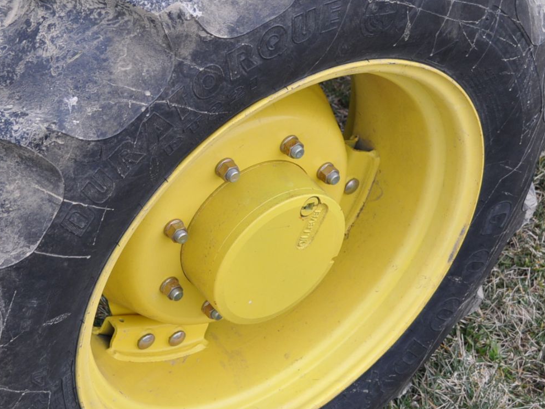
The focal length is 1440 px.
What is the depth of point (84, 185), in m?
1.503
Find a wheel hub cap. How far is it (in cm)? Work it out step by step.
Location: (264, 242)
Opposite edges: (207, 295), (320, 187)
Span in the image = √((320 - 207)² + (295 - 187)²) = 156 px
True span ≈ 19.0 cm
Distance = focal length · true span / span in the image = 1440 · 19.0 / 156 = 175.4 cm
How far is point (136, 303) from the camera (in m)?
1.779
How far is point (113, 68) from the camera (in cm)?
149.1
